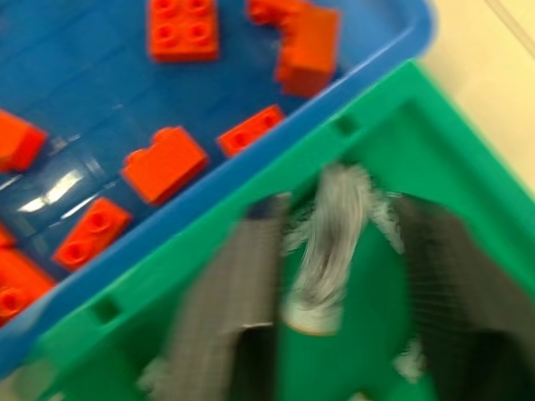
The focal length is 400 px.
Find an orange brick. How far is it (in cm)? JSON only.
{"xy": [252, 128], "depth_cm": 17.5}
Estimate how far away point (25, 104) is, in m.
0.19
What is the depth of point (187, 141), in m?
0.17
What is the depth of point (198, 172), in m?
0.18
